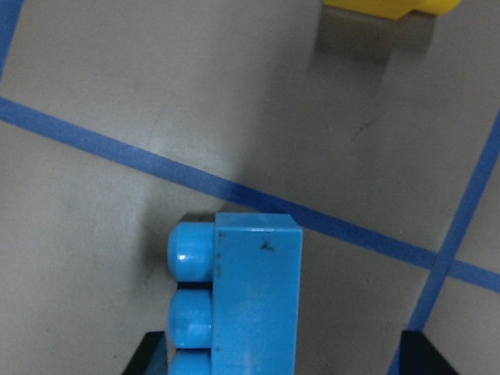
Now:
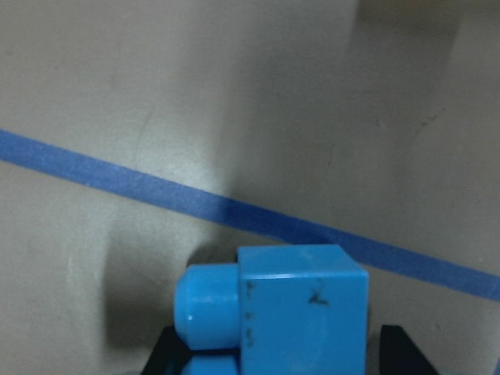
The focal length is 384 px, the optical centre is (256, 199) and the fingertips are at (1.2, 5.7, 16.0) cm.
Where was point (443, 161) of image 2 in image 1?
[373, 156]
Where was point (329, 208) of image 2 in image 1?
[290, 187]
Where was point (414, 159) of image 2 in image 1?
[352, 154]
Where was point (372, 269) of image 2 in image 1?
[319, 234]
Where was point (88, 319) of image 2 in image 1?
[109, 261]
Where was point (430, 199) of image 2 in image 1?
[363, 184]
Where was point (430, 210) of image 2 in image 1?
[364, 192]
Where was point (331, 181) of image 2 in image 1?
[292, 167]
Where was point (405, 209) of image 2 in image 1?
[345, 190]
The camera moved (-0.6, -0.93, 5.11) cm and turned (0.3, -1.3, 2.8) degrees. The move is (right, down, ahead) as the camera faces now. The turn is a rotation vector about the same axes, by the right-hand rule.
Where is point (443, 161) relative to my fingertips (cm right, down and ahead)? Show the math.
In image 1: (373, 156)
Lens distortion: small
Without the rotation = (373, 156) rotated by (-0.3, 1.3, -2.8) degrees = (380, 152)
Disparity in x = 380 - 443 = -63 px
Pixels from centre = 380 - 256 = 124 px
Depth = (focal length * move right - pixels from centre * move ahead) / disparity = (384 * (-0.6) - 124 * 5.11) / (-63) = (-230.4 - 633.64) / (-63) = -864.04 / (-63) = 13.7 cm
Right of the camera = (x - centre x) * depth / focal length = (443 - 256) * 13.7 / 384 = 6.7 cm
Down from the camera = (y - centre y) * depth / focal length = (161 - 199) * 13.7 / 384 = -1.4 cm
From the fingertips = (right, down, depth) - fingertips = (6.7, -1.4, 13.7) - (1.2, 5.7, 16.0) = (5.5, -7.1, -2.3) cm
Is that point where the fingertips would close? no
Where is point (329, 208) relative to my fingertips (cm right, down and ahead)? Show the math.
In image 1: (290, 187)
Lens distortion: small
Without the rotation = (290, 187) rotated by (-0.3, 1.3, -2.8) degrees = (298, 187)
Disparity in x = 298 - 329 = -31 px
Pixels from centre = 298 - 256 = 42 px
Depth = (focal length * move right - pixels from centre * move ahead) / disparity = (384 * (-0.6) - 42 * 5.11) / (-31) = (-230.4 - 214.62) / (-31) = -445.02 / (-31) = 14.4 cm
Right of the camera = (x - centre x) * depth / focal length = (329 - 256) * 14.4 / 384 = 2.7 cm
Down from the camera = (y - centre y) * depth / focal length = (208 - 199) * 14.4 / 384 = 0.3 cm
From the fingertips = (right, down, depth) - fingertips = (2.7, 0.3, 14.4) - (1.2, 5.7, 16.0) = (1.5, -5.4, -1.6) cm
Is that point where the fingertips would close? no
